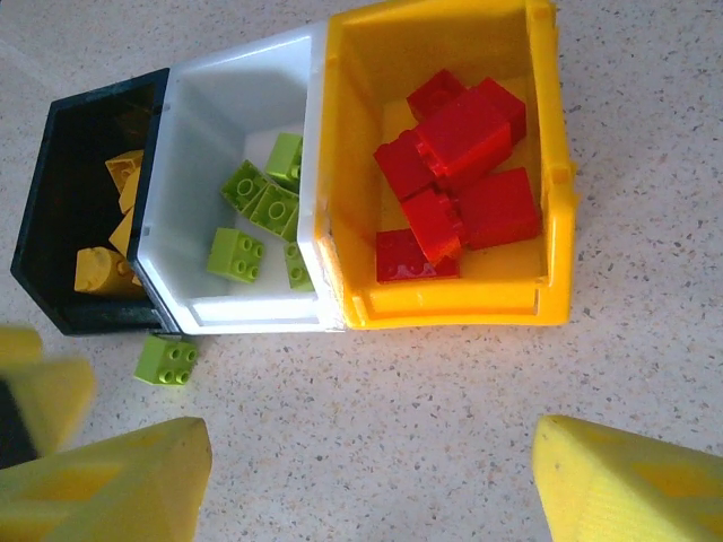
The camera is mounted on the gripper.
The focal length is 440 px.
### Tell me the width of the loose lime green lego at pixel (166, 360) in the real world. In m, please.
Just about 0.036 metres.

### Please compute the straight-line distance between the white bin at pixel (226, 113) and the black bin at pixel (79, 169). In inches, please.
About 5.2 inches, straight-line.

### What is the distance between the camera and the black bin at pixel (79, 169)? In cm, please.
The depth is 35.5 centimetres.

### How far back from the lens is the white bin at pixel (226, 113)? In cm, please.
The camera is 33.6 centimetres from the white bin at pixel (226, 113).

